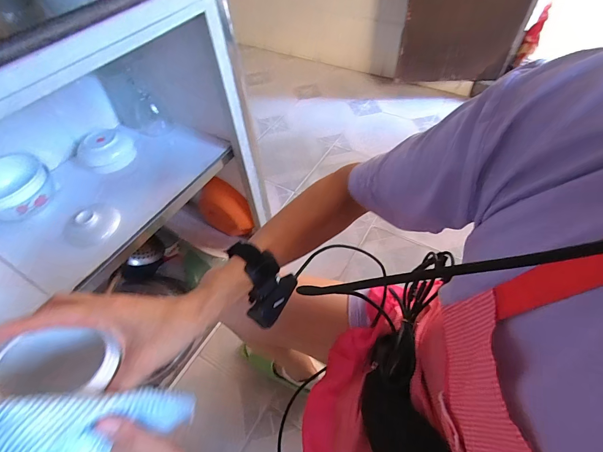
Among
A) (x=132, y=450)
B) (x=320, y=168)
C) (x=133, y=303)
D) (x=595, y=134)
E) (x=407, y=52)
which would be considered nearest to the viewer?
(x=595, y=134)

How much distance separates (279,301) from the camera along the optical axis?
37.8 cm

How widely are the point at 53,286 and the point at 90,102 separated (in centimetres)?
45.7

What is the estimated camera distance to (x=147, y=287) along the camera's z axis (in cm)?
77.8

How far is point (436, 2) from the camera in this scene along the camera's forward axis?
126.2 centimetres

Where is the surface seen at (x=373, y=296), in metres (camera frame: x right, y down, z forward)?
(0.116, 0.114, 0.513)

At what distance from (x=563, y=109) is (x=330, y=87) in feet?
5.767

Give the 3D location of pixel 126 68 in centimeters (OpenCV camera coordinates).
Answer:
(-37.1, -33.4, 67.0)

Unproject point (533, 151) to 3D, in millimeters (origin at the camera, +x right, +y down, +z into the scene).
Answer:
(146, -47, 199)

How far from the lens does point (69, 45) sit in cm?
33.4

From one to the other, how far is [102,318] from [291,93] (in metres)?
1.809

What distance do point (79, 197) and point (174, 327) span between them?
499mm

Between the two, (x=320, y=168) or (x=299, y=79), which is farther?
(x=299, y=79)

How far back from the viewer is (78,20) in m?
0.333

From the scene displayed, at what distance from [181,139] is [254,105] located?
872 millimetres

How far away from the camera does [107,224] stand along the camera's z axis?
0.580 meters

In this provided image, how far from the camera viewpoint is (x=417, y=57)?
4.802 ft

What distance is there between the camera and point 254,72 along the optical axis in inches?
74.93

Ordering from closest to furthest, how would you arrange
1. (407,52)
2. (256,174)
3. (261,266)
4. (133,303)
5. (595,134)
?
(595,134)
(133,303)
(261,266)
(256,174)
(407,52)

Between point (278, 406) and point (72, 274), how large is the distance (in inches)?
23.15

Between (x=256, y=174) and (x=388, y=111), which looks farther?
(x=388, y=111)

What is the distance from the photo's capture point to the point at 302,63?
1.810 metres

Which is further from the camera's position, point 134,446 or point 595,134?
point 134,446
